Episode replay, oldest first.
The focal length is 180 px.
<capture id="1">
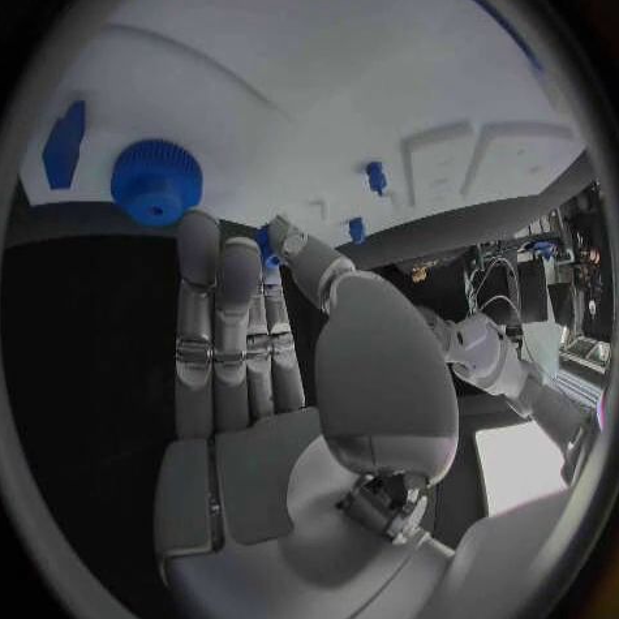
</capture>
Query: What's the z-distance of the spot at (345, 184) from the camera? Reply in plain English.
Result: The range from the camera to the spot at (345, 184) is 13.9cm.
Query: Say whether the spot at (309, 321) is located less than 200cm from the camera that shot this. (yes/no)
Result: yes
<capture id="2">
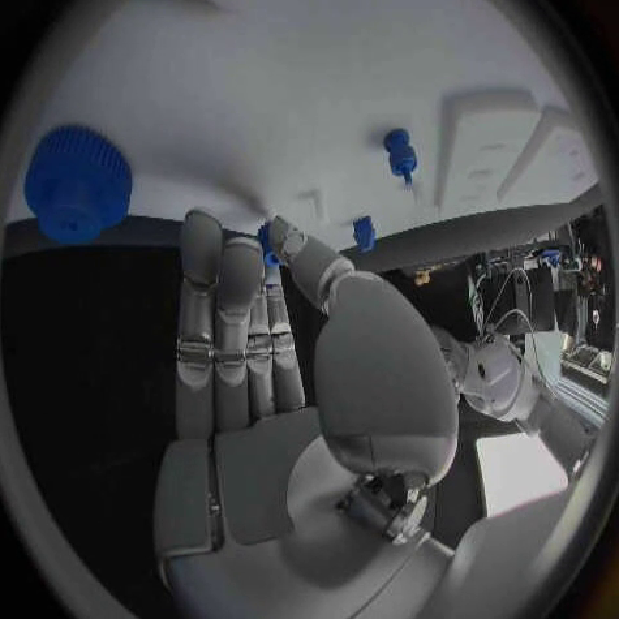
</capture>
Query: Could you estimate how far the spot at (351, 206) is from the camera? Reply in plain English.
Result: The distance from the camera to the spot at (351, 206) is 13.6cm.
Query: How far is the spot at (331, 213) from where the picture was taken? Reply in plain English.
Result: From the lens, the spot at (331, 213) is about 14.2cm away.
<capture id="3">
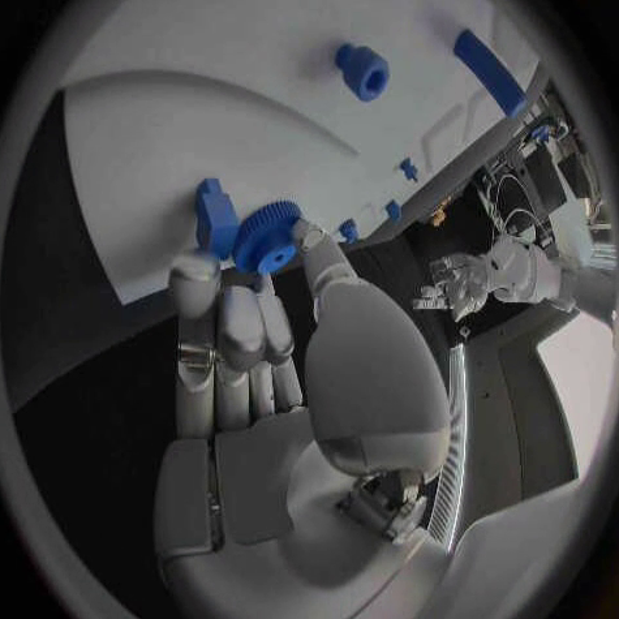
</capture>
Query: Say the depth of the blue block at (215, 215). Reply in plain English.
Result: Looking through the camera, the blue block at (215, 215) is about 6.0cm away.
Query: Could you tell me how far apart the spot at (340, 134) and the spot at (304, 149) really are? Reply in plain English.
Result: The spot at (304, 149) lies at a distance from the spot at (340, 134) of about 2.4cm.
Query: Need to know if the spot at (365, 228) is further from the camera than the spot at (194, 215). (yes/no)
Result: yes
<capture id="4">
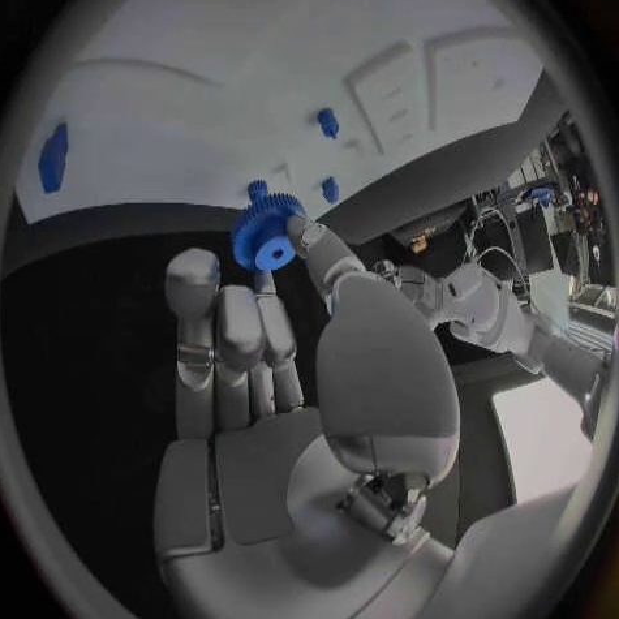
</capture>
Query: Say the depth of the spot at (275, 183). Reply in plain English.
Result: Along the camera's viewing axis, the spot at (275, 183) is 17.4cm out.
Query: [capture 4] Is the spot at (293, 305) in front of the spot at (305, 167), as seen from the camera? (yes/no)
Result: no
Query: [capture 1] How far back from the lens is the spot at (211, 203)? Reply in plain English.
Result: From the lens, the spot at (211, 203) is about 12.4cm away.
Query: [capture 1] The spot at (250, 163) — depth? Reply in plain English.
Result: The depth of the spot at (250, 163) is 9.8cm.
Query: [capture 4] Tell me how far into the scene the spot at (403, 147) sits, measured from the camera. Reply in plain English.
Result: The distance from the camera to the spot at (403, 147) is 15.9cm.
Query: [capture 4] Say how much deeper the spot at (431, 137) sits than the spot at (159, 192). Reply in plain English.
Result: The difference in camera distance, the spot at (431, 137) minus the spot at (159, 192), is 3.4cm.
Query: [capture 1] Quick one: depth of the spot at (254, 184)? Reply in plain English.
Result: The distance between the lens and the spot at (254, 184) is 11.9cm.
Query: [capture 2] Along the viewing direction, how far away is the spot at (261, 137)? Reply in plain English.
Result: The range from the camera to the spot at (261, 137) is 6.2cm.
